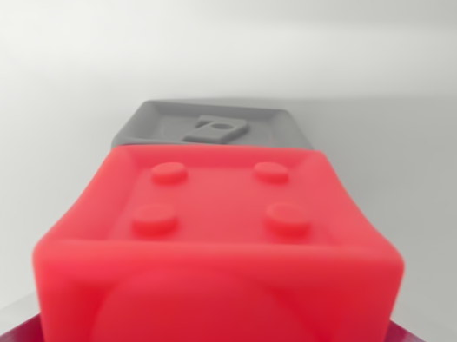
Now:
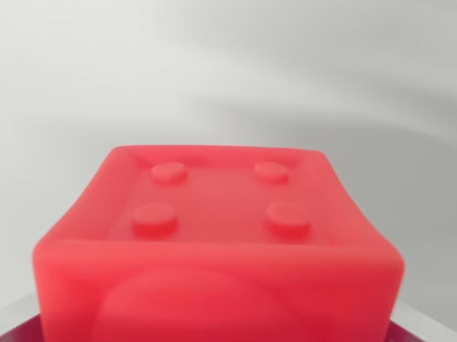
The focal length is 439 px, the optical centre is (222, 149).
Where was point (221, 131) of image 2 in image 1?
out of view
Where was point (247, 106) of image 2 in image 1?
out of view
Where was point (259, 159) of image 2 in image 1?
moved
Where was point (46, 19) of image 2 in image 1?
out of view
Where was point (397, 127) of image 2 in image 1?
out of view
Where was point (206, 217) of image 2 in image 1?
moved
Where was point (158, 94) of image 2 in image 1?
out of view
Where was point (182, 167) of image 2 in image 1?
moved
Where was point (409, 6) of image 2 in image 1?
out of view
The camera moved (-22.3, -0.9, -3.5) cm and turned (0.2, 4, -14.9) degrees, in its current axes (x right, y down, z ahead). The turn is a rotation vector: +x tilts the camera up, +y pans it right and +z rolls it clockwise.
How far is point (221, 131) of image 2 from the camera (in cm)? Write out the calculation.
In image 1: out of view, so can't triangulate
Depth: about 19.8 cm
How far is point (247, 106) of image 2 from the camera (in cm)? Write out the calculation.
In image 1: out of view, so can't triangulate
Depth: about 19.4 cm
